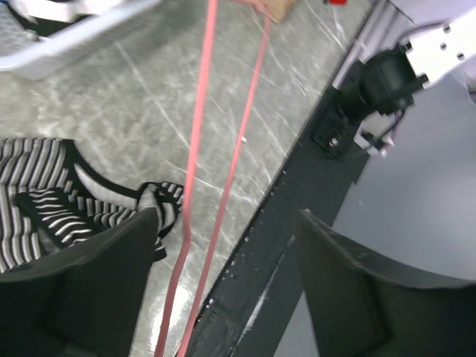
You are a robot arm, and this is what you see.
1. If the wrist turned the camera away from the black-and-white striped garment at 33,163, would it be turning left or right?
Right.
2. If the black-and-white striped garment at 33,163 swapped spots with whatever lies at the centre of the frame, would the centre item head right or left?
Left.
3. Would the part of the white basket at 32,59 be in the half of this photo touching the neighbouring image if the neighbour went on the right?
No.
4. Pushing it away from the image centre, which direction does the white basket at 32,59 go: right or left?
Left.
